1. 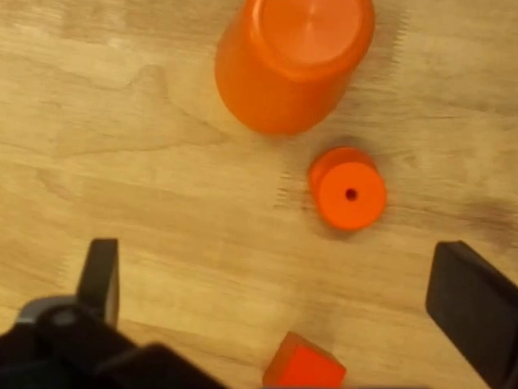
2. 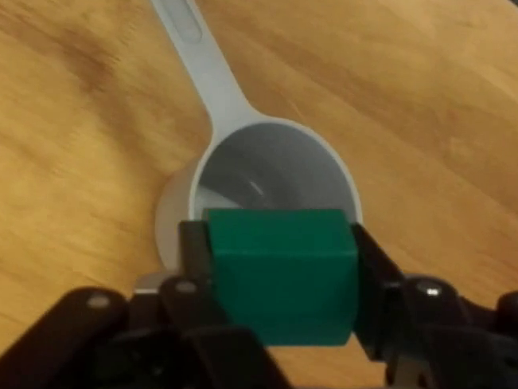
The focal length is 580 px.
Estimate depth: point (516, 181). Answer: 42.7 centimetres.
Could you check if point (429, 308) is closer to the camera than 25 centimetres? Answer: Yes.
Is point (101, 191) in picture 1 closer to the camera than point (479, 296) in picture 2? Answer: Yes.
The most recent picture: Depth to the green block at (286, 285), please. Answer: 15.4 centimetres.
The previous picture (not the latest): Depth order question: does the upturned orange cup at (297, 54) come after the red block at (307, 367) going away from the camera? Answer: No.
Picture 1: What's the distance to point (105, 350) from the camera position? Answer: 10.0 centimetres.
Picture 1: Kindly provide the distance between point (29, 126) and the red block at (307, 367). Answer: 20.2 centimetres.
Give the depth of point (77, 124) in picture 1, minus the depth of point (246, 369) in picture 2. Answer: 23.3 centimetres.
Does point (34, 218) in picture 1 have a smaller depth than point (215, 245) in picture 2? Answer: No.
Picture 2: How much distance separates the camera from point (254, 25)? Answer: 33.4 centimetres.
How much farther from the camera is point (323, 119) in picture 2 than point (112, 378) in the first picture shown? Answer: 26.0 centimetres.
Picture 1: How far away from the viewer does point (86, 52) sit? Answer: 33.0 centimetres.
